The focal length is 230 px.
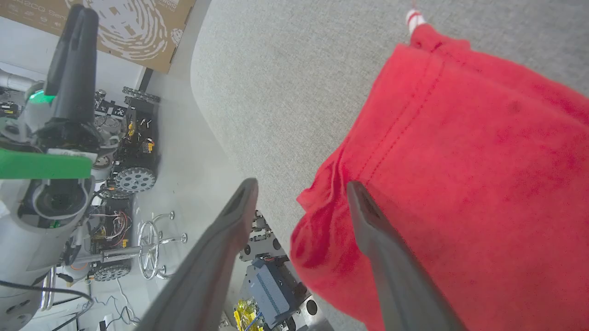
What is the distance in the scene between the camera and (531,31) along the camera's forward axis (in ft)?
0.35

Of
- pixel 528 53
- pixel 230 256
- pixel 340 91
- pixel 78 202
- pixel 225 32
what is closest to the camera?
pixel 230 256

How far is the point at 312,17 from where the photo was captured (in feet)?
0.68

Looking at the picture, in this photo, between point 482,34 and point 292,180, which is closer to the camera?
point 482,34

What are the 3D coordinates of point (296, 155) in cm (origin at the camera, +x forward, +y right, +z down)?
(21.3, 0.2, -0.8)

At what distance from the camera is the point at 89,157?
18.0 centimetres

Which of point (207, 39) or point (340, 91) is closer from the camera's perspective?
point (340, 91)

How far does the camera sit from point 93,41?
160mm

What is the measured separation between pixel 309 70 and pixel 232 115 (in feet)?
0.43

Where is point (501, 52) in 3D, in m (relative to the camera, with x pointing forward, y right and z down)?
(0.114, 0.109, -0.059)

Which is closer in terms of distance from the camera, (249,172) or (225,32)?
(249,172)

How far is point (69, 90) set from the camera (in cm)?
15.6

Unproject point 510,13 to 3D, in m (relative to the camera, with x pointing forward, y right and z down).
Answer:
(0.113, 0.114, -0.079)

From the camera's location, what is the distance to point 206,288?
6.1 cm

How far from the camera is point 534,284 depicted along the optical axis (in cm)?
9.4

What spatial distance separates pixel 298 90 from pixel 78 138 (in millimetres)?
184

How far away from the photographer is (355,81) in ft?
0.56

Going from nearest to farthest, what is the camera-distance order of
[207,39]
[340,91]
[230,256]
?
1. [230,256]
2. [340,91]
3. [207,39]

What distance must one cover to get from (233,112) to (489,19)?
0.25 metres

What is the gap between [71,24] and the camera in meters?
0.15

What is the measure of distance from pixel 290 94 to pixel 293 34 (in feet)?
0.20

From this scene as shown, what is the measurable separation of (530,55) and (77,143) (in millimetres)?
297

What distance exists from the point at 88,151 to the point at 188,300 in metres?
0.19
